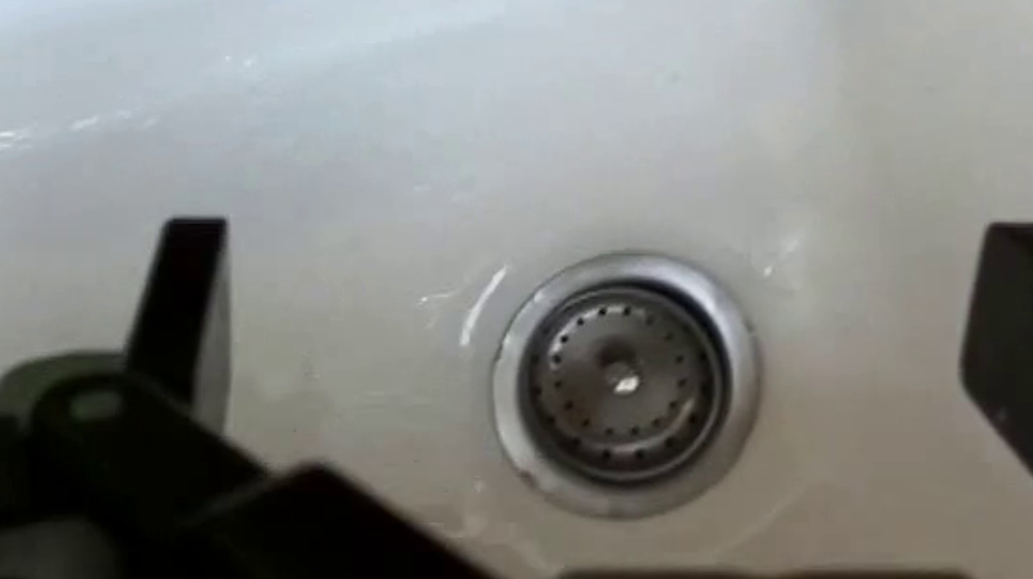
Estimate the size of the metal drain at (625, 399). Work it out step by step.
Actual span: about 11.0 cm
Opposite edges: (625, 256), (625, 516)
Apparent span = 516 - 256 = 260 px
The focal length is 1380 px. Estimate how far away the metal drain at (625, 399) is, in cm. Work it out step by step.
Distance = focal length * actual span / apparent span = 1380 * 11.0 / 260 = 58.4 cm
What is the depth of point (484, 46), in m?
0.530
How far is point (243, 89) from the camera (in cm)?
52.4
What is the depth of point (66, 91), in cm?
51.5
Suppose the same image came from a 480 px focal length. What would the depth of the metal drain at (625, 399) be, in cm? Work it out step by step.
Distance = focal length * actual span / apparent span = 480 * 11.0 / 260 = 20.3 cm
